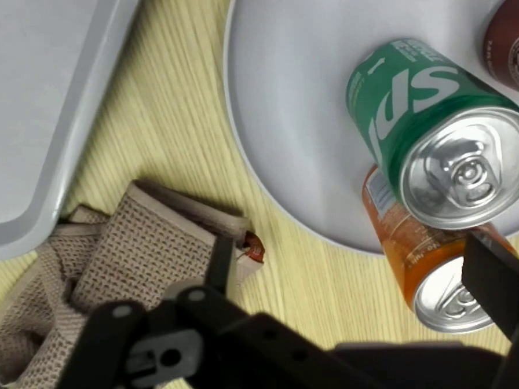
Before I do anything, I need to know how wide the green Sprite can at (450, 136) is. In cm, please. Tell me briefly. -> Maybe 5.2 cm.
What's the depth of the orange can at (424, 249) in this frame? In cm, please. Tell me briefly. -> Looks like 20.2 cm.
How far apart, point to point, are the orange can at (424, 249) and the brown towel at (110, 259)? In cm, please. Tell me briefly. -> Somewhere around 18.5 cm.
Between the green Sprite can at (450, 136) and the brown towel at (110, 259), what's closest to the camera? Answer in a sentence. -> The green Sprite can is closer.
